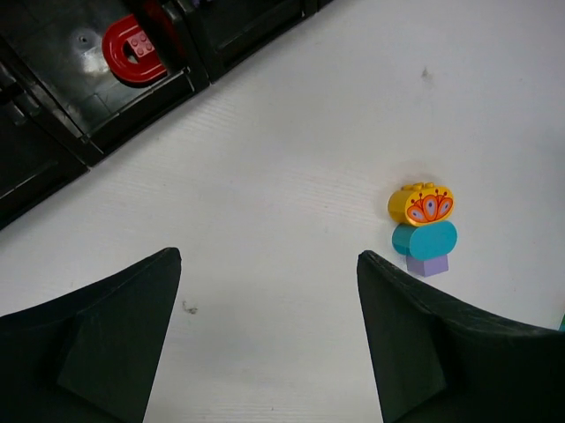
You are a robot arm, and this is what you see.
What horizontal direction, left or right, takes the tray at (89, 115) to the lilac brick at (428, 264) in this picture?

Right

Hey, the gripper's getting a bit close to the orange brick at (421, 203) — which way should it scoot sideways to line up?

Right

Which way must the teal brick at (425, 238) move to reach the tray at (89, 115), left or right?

Left

